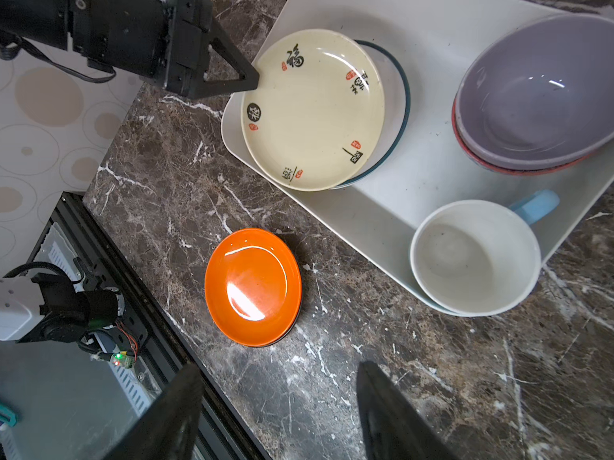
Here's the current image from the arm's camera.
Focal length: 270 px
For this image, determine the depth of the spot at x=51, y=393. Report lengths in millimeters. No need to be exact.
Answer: That's 499 mm.
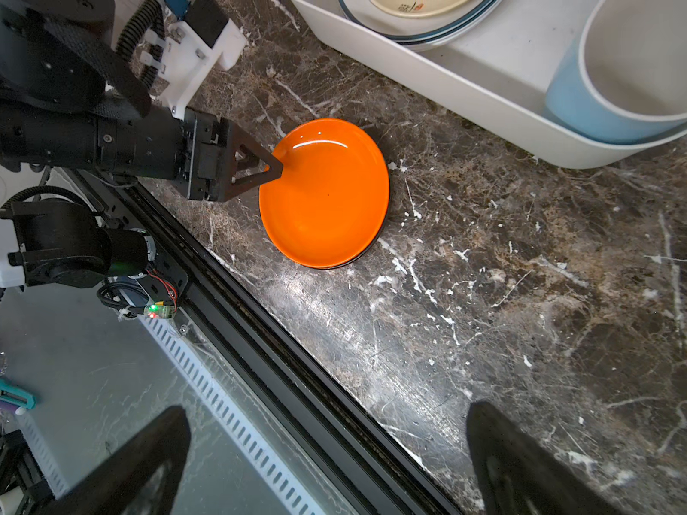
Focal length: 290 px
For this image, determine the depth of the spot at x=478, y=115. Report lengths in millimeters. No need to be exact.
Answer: That's 253 mm.
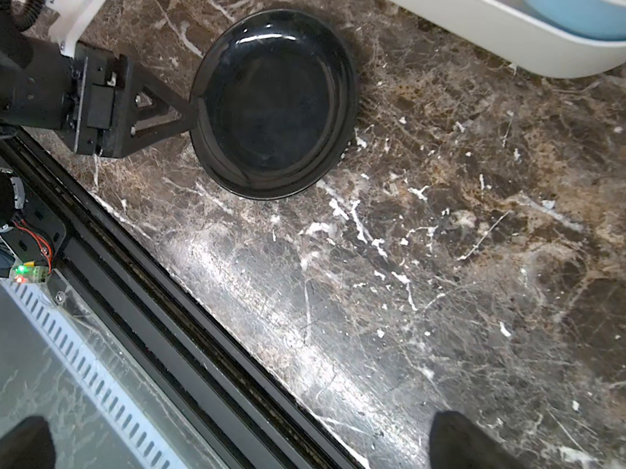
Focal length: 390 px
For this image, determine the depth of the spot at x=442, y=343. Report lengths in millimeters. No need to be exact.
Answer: That's 313 mm.
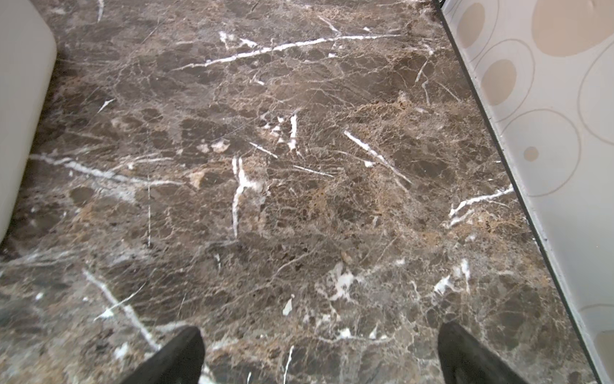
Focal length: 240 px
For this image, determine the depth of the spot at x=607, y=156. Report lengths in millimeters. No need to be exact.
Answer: That's 226 mm.
